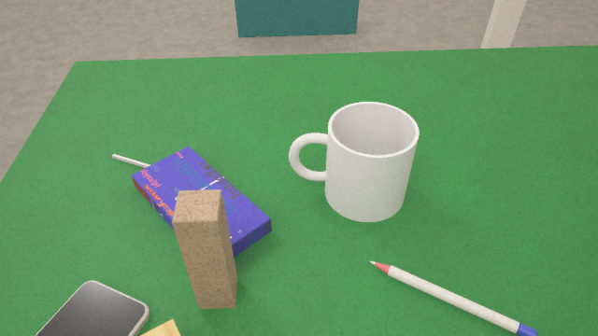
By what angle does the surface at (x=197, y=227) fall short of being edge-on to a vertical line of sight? 0°
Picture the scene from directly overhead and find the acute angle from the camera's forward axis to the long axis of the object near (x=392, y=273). 60°
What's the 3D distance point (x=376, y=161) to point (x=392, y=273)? 9.7 centimeters
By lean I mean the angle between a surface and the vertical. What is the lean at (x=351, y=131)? 0°
